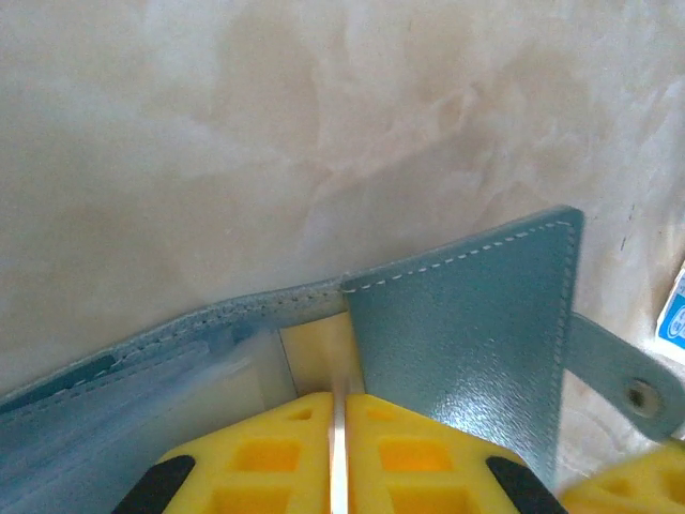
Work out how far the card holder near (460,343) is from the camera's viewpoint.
0.11 metres.
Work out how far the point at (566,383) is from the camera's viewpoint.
0.18 metres.
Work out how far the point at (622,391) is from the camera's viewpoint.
0.12 metres.
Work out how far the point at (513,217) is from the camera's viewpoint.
0.13 metres.
